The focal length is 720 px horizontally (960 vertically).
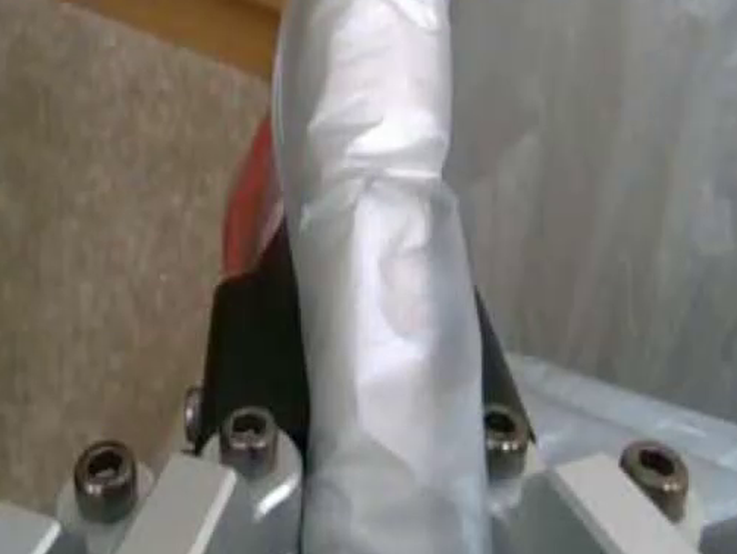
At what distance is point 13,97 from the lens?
406mm

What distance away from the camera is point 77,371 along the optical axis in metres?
0.369

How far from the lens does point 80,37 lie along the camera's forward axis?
1.434 ft

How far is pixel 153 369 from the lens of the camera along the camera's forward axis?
1.271 feet

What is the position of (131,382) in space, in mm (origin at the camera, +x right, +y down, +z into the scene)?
(-130, 43, 379)

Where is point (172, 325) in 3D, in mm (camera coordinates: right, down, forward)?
(-113, 21, 402)

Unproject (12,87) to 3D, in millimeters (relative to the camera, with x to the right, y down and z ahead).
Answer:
(-216, -86, 408)

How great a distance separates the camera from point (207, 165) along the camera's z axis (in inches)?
17.59

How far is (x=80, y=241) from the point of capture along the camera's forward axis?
0.394 metres

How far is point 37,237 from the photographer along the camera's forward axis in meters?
0.384

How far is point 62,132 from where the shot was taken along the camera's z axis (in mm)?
411

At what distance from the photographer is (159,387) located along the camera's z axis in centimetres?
38.6
